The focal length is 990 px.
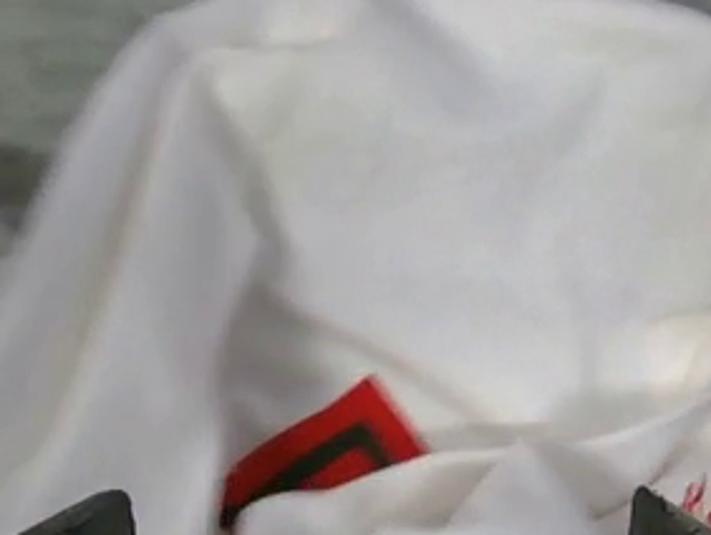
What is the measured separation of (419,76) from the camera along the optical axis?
11.34 inches

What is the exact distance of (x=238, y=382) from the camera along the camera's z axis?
31.1cm

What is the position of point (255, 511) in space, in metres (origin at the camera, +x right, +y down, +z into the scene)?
(-0.028, 0.069, 0.278)

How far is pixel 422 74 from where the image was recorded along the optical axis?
0.288m

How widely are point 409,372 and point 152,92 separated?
0.108m

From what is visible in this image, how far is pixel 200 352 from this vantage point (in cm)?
27.8

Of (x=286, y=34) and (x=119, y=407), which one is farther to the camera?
(x=286, y=34)

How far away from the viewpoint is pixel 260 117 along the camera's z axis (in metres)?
0.301

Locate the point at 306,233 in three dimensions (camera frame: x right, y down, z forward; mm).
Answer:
(-14, -9, 302)

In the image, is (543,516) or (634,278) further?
(634,278)

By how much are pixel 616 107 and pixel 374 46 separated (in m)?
0.071

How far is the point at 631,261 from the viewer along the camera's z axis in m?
0.269

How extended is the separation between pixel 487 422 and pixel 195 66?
0.133m

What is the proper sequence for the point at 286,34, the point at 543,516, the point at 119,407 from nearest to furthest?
the point at 543,516 < the point at 119,407 < the point at 286,34

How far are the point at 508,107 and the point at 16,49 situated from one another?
162mm

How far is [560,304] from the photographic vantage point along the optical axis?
0.906ft

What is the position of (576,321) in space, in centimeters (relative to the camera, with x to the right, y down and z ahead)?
(6.2, 1.5, 27.5)

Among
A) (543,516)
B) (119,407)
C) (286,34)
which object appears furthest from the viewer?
(286,34)

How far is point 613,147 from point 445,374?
0.260ft

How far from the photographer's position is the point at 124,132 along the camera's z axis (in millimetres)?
286

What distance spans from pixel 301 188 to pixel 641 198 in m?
0.099

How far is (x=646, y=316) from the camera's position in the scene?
268 millimetres
